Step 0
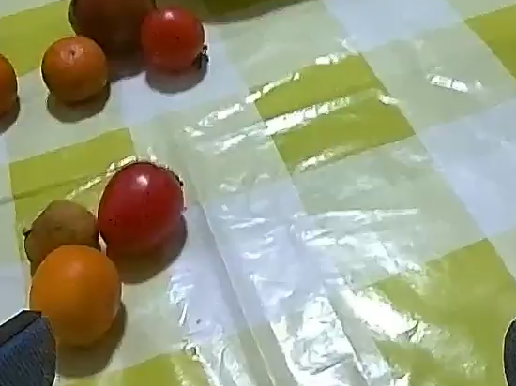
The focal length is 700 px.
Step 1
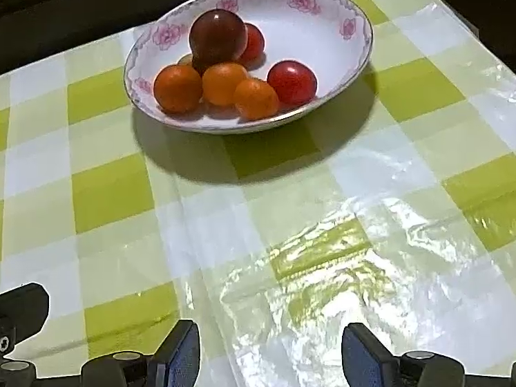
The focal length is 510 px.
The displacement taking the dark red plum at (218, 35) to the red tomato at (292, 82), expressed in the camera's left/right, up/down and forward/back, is 2.0 inches to the right, 1.4 inches down and 0.4 inches back.
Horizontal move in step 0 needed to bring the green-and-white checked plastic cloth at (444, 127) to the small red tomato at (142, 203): left.
